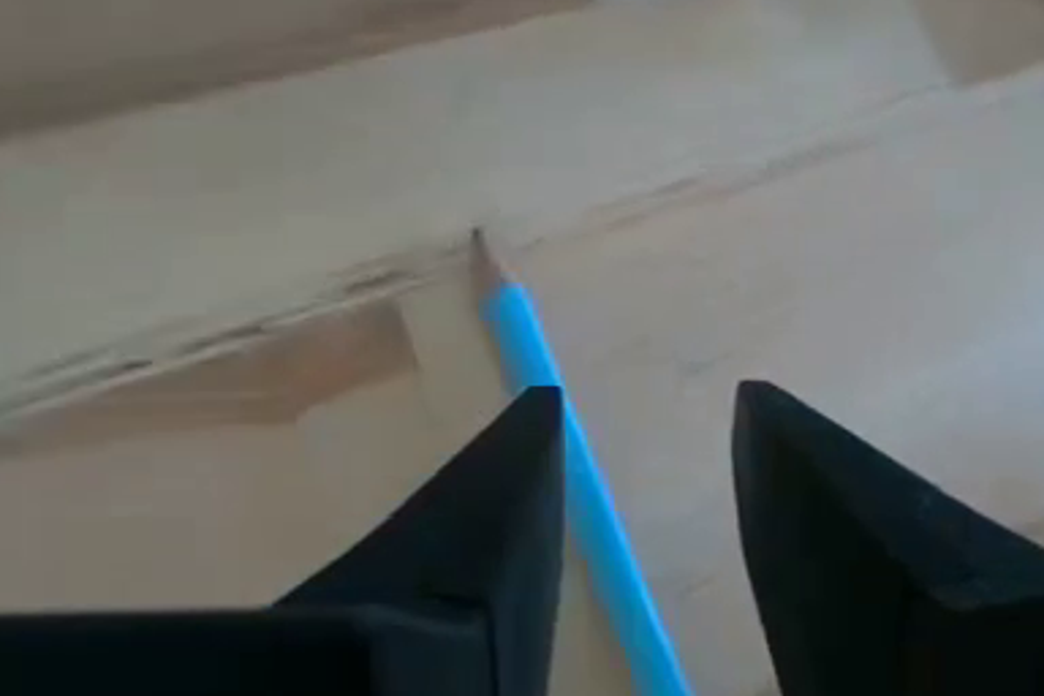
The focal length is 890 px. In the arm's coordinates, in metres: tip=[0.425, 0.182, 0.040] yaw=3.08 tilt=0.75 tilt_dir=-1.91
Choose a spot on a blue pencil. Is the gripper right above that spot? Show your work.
Blue pencil: at (594, 526)
Going straight down, the gripper lands at: (556, 467)
Offset right in the image ≈ 0.006 m
Offset up in the image ≈ -0.010 m
Image right, in the arm's axes = (cos(yaw), sin(yaw)) = (cos(3.08), sin(3.08)) = (-0.998, 0.062)
Image up, in the arm's axes = (-sin(yaw), cos(yaw)) = (-0.062, -0.998)
Move = offset right × image right + offset up × image up = 0.006 × (-0.998, 0.062) + (-0.010) × (-0.062, -0.998) = (-0.005, 0.010) m
Target = tip + move = (0.425, 0.182) + (-0.005, 0.010) = (0.420, 0.192) m
Distance to move = √((-0.005)² + 0.010²) = 0.011 m
Lined up (within 0.02 m)? 0.011 < 0.02, so yes
